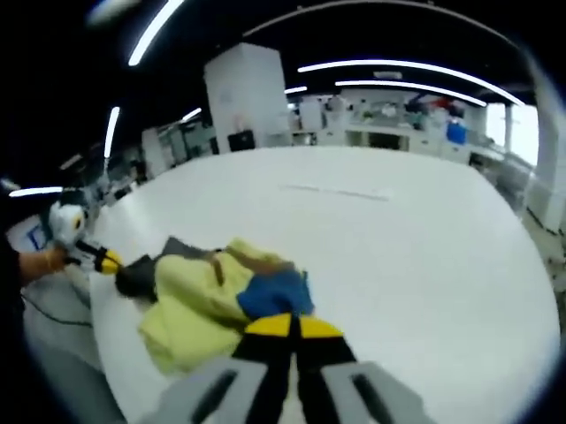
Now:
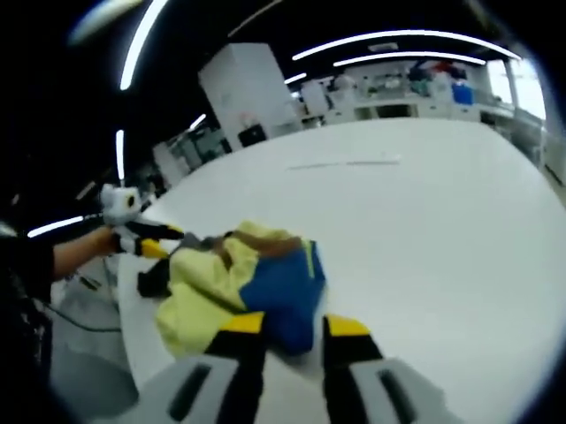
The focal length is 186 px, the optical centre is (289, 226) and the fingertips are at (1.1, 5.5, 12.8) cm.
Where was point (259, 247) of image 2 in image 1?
[251, 266]
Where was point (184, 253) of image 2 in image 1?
[171, 260]
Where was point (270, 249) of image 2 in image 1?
[262, 269]
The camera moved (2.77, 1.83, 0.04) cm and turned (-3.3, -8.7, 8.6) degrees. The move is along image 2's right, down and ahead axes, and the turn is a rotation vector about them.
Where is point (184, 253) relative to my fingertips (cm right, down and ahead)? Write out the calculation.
Same point in image 1: (171, 260)
Lens distortion: too large to triangulate
Depth ≈ 20.4 cm
Right of the camera ≈ -13.2 cm
Down from the camera ≈ 3.3 cm
Offset = (right, down, depth) − fingertips = (-13.2, 3.3, 20.4) − (1.1, 5.5, 12.8) = (-14.3, -2.2, 7.6) cm
Between the fingers? no
